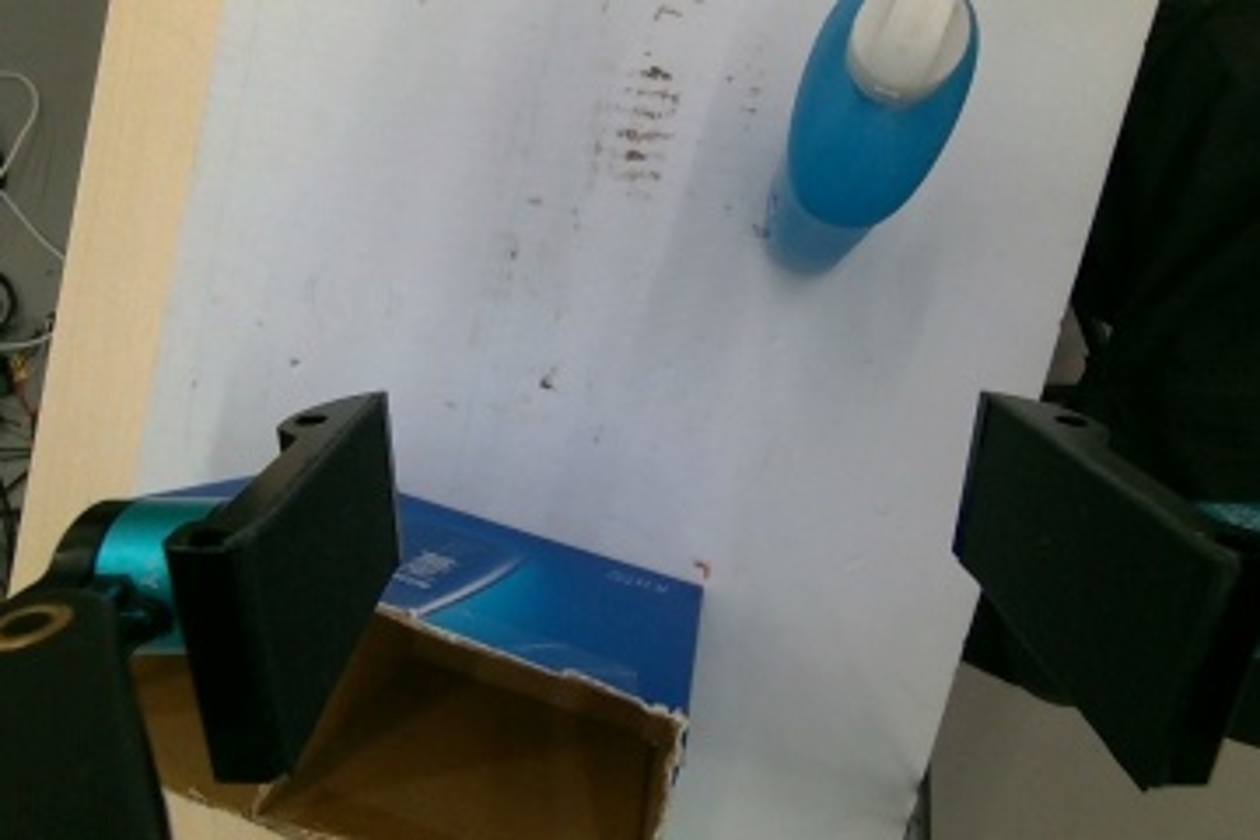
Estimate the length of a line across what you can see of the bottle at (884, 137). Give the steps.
True span ≈ 4.9 cm
Opposite edges: (795, 104), (936, 157)
Apparent span = √((936 − 795)² + (157 − 104)²) = 151 px
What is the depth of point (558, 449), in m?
0.44
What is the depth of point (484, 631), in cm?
28.5
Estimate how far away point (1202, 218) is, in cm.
40.2
